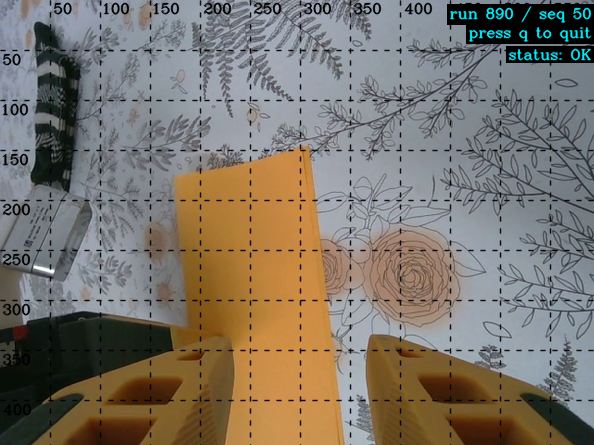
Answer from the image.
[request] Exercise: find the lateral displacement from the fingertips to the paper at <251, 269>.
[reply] Close to 27 millimeters left.
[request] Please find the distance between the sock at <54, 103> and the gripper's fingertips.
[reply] Approximately 362 millimeters.
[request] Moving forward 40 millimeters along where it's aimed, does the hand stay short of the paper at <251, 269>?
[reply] yes
